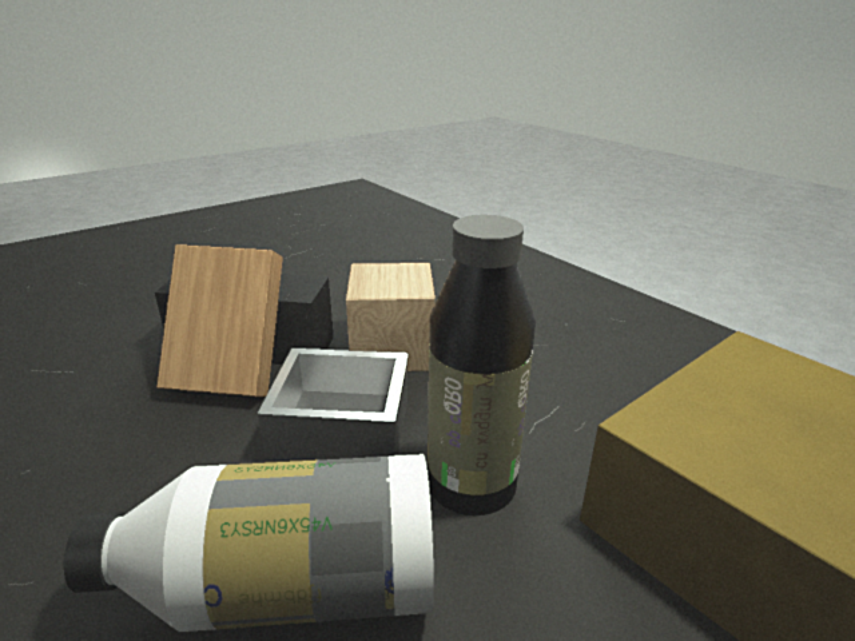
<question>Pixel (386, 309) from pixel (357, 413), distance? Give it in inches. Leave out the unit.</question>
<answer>3.6</answer>
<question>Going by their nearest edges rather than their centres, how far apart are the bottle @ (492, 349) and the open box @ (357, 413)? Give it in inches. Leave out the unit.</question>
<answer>0.7</answer>
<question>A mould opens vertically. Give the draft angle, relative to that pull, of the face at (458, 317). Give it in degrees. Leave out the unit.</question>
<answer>22</answer>
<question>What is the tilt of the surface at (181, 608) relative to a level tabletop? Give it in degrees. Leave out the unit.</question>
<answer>83</answer>
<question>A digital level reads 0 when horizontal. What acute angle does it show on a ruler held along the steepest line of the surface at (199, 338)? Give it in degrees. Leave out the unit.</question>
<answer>55</answer>
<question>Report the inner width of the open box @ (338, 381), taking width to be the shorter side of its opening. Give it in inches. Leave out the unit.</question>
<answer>2.2</answer>
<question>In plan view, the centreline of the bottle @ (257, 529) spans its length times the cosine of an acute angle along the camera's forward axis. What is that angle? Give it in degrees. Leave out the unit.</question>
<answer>85</answer>
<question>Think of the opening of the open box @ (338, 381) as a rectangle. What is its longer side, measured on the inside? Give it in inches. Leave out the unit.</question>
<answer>2.5</answer>
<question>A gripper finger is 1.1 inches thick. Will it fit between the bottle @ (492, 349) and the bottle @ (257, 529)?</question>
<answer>No.</answer>
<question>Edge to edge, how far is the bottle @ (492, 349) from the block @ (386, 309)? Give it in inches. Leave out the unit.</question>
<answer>3.3</answer>
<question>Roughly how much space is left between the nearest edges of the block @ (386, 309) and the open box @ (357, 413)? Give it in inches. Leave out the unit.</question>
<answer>1.0</answer>
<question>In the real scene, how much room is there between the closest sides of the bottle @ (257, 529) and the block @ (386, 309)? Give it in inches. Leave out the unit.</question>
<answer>5.4</answer>
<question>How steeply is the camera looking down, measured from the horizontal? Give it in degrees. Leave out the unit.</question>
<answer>29</answer>
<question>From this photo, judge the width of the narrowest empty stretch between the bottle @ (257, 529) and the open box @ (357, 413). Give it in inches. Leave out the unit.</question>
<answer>1.5</answer>
